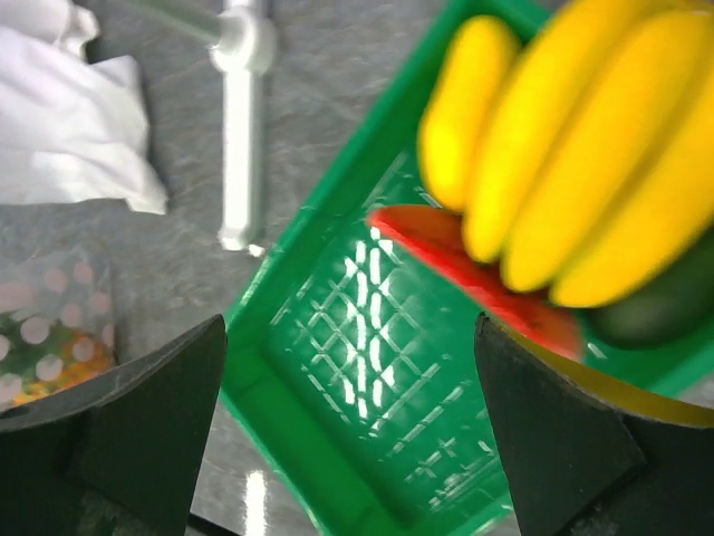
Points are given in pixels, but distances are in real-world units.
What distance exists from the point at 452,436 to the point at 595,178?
231 mm

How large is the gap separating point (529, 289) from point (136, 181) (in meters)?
0.40

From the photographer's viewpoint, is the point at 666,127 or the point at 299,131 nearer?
the point at 666,127

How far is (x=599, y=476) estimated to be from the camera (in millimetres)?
74

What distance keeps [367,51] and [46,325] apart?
404 mm

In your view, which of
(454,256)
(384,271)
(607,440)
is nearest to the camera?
(607,440)

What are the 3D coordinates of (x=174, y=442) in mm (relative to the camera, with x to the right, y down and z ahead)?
(-44, 43, 107)

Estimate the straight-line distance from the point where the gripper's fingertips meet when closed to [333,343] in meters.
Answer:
0.25

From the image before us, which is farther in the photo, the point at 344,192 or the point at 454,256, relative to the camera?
the point at 344,192

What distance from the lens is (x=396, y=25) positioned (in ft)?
1.13

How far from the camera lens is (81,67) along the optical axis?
18.58 inches

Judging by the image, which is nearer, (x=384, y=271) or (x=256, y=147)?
(x=384, y=271)

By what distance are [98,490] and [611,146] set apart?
0.23 meters

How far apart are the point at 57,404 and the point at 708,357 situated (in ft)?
0.90

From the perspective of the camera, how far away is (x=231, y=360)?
1.328 ft

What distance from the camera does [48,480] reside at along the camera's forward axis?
0.06 meters

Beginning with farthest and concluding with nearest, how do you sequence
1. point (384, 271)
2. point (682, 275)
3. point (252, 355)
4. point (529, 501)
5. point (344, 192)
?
point (252, 355) > point (384, 271) > point (344, 192) > point (682, 275) > point (529, 501)

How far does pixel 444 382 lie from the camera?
348mm

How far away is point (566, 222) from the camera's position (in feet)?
0.72

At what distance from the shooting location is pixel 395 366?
36.7cm

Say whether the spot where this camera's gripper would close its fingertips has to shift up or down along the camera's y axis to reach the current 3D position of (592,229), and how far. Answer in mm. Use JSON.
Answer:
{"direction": "up", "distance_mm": 41}

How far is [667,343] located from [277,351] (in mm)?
309

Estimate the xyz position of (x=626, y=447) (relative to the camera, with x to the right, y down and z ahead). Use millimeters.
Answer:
(42, 28, 67)

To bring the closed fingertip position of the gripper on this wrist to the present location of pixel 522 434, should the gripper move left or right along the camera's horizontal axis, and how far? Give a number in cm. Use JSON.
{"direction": "right", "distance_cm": 4.4}

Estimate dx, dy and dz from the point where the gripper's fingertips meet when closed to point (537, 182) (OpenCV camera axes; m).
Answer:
(0.096, -0.065, 0.075)

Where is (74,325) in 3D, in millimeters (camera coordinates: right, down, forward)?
(-300, 60, 462)

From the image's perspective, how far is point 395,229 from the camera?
0.28 meters
